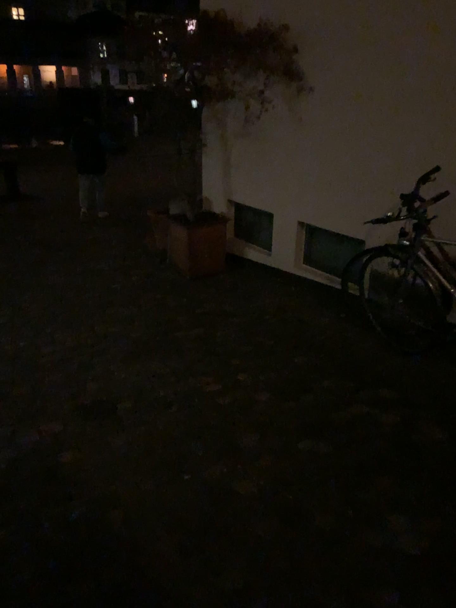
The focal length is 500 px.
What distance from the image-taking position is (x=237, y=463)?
7.10ft

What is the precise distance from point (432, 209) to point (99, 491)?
2.38 m

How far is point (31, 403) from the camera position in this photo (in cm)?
266

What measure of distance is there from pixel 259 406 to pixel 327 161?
2208 mm

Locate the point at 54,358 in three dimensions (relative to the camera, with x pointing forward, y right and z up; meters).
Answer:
(3.19, -1.09, -0.39)

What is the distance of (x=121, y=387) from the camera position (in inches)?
111

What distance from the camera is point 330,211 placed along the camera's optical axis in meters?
4.09

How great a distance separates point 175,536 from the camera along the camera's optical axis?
1.76 m

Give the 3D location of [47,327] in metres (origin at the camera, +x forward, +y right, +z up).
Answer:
(3.71, -1.32, -0.22)

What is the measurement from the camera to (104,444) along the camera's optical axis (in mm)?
2303

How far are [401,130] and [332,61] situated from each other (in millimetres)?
828

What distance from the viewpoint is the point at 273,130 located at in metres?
4.45

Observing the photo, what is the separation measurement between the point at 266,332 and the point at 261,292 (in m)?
0.93

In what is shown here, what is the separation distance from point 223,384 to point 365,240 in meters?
1.72

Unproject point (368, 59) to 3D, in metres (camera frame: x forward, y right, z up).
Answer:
(3.44, 0.97, 1.63)

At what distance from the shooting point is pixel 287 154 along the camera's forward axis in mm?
4352

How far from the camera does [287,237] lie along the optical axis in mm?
4645

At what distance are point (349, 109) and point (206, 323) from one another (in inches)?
74.1
